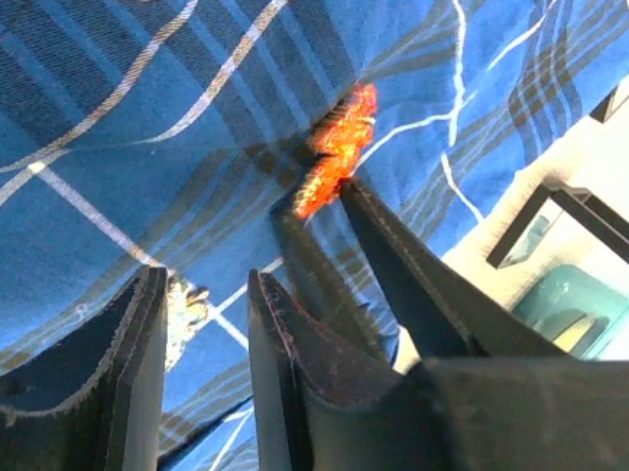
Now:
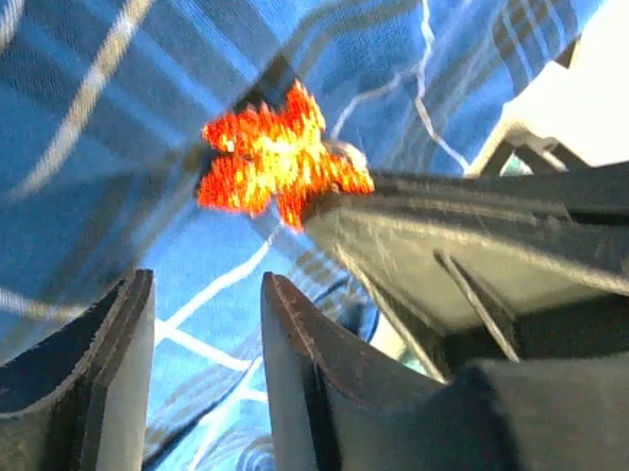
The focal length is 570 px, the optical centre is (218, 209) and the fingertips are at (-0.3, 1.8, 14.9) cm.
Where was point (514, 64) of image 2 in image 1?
[526, 134]
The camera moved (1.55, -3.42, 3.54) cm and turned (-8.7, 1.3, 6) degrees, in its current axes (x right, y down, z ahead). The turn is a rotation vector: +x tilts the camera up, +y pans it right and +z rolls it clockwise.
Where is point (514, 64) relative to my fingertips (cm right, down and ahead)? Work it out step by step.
Match in image 1: (526, 134)
Lens distortion: small
With the camera's turn undone = (526, 134) rotated by (8.7, -1.3, -6) degrees = (506, 13)
Disparity in y = 13 - 64 = -51 px
Pixels from centre = 13 - 209 = -196 px
Depth = (focal length × move down - pixels from centre × move ahead) / disparity = (570 × (-3.42) - (-196) × 3.54) / (-51) = (-1949.4 - (-693.84)) / (-51) = -1255.56 / (-51) = 24.6 cm
Right of the camera ≈ 12.9 cm
Down from the camera ≈ -6.4 cm
Offset = (right, down, depth) - fingertips = (12.9, -6.4, 24.6) - (-0.3, 1.8, 14.9) = (13.2, -8.2, 9.7) cm
Between the fingers? no
